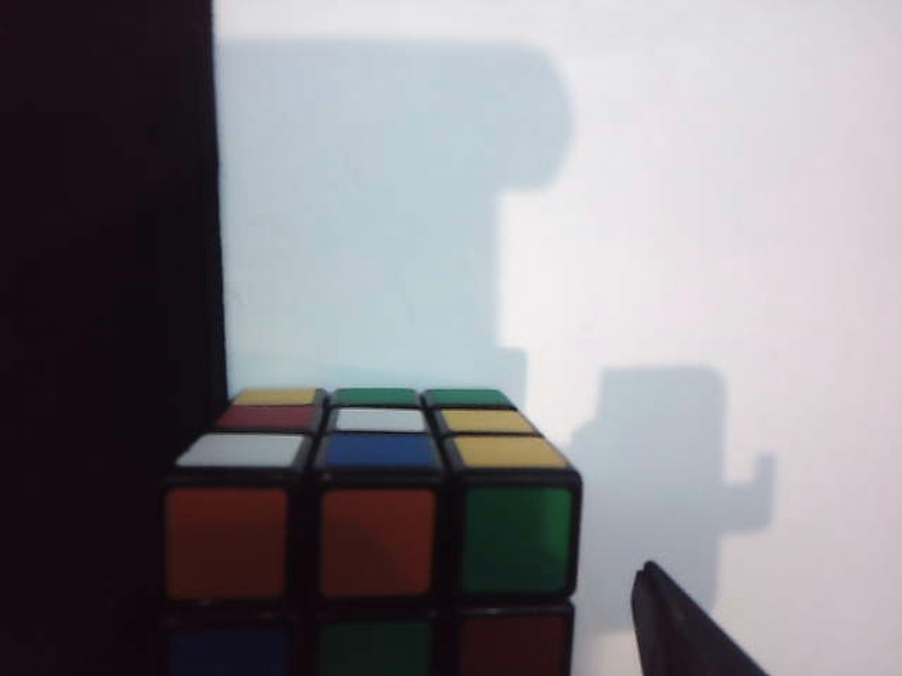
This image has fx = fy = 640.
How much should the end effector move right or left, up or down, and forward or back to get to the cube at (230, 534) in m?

left by 0.020 m, then up by 0.017 m, then back by 0.005 m

